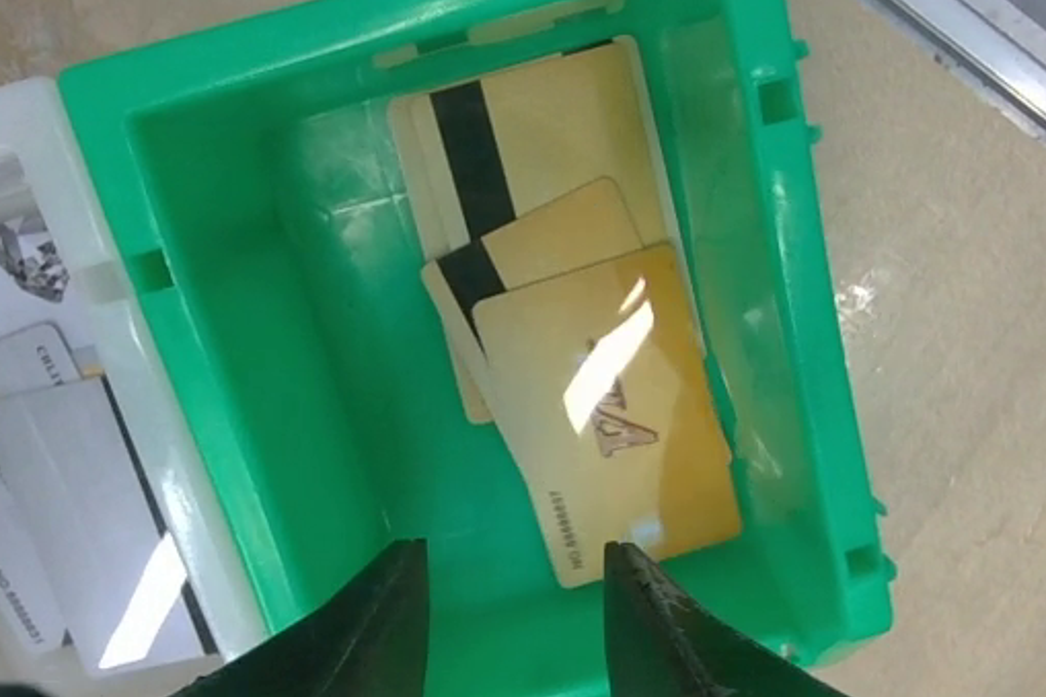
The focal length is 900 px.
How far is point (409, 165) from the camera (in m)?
0.222
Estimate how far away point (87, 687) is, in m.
0.259
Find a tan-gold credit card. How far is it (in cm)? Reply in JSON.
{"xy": [592, 375], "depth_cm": 23.5}
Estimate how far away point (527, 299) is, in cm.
23.0
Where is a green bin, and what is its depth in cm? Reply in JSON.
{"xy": [520, 5], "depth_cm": 14.7}
